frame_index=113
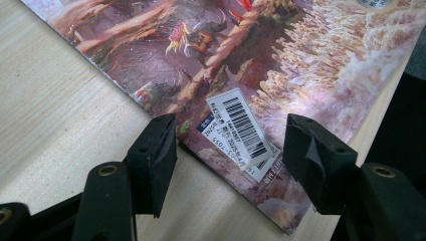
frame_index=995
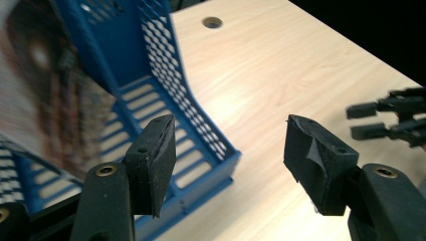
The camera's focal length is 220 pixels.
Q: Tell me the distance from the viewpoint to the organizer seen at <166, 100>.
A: The depth is 40.2cm.
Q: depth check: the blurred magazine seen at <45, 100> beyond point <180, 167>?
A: No
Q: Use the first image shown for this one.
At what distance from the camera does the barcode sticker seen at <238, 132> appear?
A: 11.6cm from the camera.
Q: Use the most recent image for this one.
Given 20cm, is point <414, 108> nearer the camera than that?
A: No
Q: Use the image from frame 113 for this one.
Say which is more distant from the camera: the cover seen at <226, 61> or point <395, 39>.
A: That would be point <395, 39>.
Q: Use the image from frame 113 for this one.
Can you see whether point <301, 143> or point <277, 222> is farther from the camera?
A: I think point <277, 222>.
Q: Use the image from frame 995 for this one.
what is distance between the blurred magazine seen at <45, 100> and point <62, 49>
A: Close to 8.2cm.
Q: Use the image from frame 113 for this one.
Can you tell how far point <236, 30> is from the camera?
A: 13.8cm or so.
